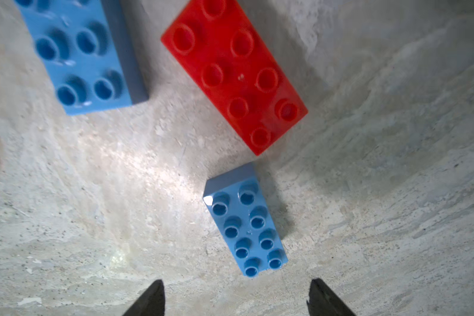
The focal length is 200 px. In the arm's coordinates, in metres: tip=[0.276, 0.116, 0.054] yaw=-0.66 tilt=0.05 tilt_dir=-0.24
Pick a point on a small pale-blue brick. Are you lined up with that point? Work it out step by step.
Small pale-blue brick: pixel (247, 228)
Going straight down, the gripper lands at: (233, 248)
Gap right in the image ≈ 0.008 m
Gap up in the image ≈ 0.010 m
Image right, in the arm's axes = (cos(yaw), sin(yaw)) = (cos(-0.66), sin(-0.66)) = (0.790, -0.613)
Image up, in the arm's axes = (-sin(yaw), cos(yaw)) = (0.613, 0.790)
Move = gap right * image right + gap up * image up = 0.008 * (0.790, -0.613) + 0.010 * (0.613, 0.790) = (0.012, 0.003) m
Target = tip + move = (0.276, 0.116) + (0.012, 0.003) = (0.288, 0.119) m
Length of the move = sqrt(0.012^2 + 0.003^2) = 0.012 m
Lined up (within 0.02 m)? 0.012 < 0.02, so yes
